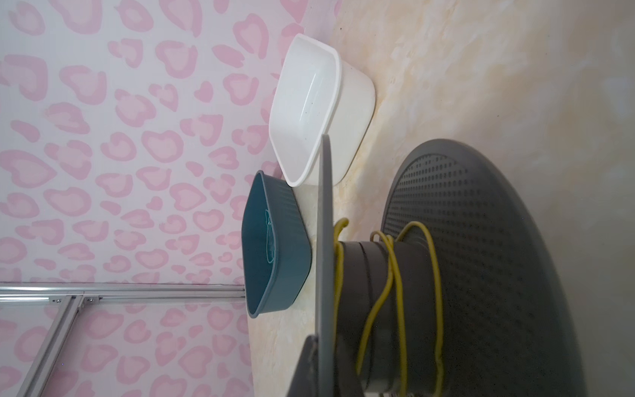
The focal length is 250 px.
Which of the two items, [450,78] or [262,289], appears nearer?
[450,78]

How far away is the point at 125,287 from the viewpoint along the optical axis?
66.7cm

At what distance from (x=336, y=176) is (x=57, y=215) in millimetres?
604

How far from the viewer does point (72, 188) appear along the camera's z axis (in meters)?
0.519

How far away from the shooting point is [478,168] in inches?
3.82

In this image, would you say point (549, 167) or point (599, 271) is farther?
point (549, 167)

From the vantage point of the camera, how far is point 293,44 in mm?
431

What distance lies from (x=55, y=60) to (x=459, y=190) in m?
0.599

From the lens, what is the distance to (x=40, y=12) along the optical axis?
0.384m

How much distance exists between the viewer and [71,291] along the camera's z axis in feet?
2.008

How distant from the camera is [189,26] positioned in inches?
17.11

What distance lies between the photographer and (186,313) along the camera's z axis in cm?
70.8

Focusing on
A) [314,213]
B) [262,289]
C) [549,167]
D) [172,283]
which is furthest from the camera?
[172,283]

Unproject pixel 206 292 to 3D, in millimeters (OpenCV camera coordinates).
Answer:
(-325, 259, 745)

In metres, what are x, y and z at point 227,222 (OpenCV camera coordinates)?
(-0.233, 0.060, 0.662)

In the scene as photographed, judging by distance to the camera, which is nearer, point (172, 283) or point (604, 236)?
point (604, 236)

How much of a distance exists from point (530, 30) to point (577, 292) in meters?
0.156

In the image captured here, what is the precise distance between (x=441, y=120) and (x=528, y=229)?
0.170 meters

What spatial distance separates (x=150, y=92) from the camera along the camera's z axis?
1.539ft

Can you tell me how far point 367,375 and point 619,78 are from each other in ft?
0.618

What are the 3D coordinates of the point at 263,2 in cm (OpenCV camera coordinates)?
(-9.1, -31.1, 44.2)

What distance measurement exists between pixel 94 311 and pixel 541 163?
0.876 meters

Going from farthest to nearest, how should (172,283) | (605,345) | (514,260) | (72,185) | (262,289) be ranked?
(172,283)
(72,185)
(262,289)
(605,345)
(514,260)
